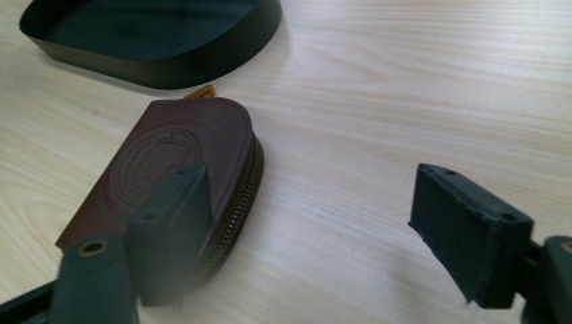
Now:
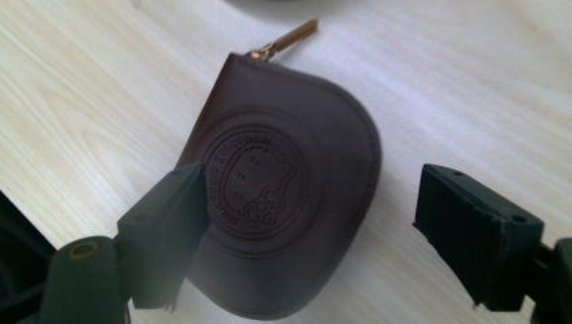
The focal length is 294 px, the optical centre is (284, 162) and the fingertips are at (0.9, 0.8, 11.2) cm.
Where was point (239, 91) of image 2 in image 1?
[154, 117]
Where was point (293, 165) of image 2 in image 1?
[189, 145]
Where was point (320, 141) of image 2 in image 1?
[209, 127]
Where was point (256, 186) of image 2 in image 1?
[161, 167]
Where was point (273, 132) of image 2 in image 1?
[176, 130]
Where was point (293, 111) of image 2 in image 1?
[191, 116]
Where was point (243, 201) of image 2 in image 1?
[149, 180]
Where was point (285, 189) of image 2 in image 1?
[183, 162]
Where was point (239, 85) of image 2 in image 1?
[155, 115]
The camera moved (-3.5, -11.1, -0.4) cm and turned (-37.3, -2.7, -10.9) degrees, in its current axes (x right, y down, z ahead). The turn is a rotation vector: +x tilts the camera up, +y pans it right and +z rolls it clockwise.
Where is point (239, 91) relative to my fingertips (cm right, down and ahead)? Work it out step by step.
In image 1: (154, 117)
Lens distortion: small
Without the rotation = (154, 117) rotated by (37.3, 2.7, 10.9) degrees = (155, -177)
Disparity in y = -177 − 91 = -268 px
Pixels from centre = -177 − 162 = -339 px
Depth = (focal length × move down − pixels from centre × move ahead) / disparity = (294 × (-11.1) − (-339) × (-0.4)) / (-268) = (-3263.4 − 135.6) / (-268) = -3399 / (-268) = 12.7 cm
Right of the camera = (x − centre x) × depth / focal length = (239 − 284) × 12.7 / 294 = -1.9 cm
Down from the camera = (y − centre y) × depth / focal length = (91 − 162) × 12.7 / 294 = -3.1 cm
From the fingertips = (right, down, depth) − fingertips = (-1.9, -3.1, 12.7) − (0.9, 0.8, 11.2) = (-2.8, -3.9, 1.5) cm
Between the fingers? no
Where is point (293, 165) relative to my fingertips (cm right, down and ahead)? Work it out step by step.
In image 1: (189, 145)
Lens distortion: small
Without the rotation = (189, 145) rotated by (37.3, 2.7, 10.9) degrees = (204, -112)
Disparity in y = -112 − 165 = -277 px
Pixels from centre = -112 − 162 = -274 px
Depth = (focal length × move down − pixels from centre × move ahead) / disparity = (294 × (-11.1) − (-274) × (-0.4)) / (-277) = (-3263.4 − 109.6) / (-277) = -3373 / (-277) = 12.2 cm
Right of the camera = (x − centre x) × depth / focal length = (293 − 284) × 12.2 / 294 = 0.4 cm
Down from the camera = (y − centre y) × depth / focal length = (165 − 162) × 12.2 / 294 = 0.1 cm
From the fingertips = (right, down, depth) − fingertips = (0.4, 0.1, 12.2) − (0.9, 0.8, 11.2) = (-0.5, -0.7, 1.0) cm
Between the fingers? maybe
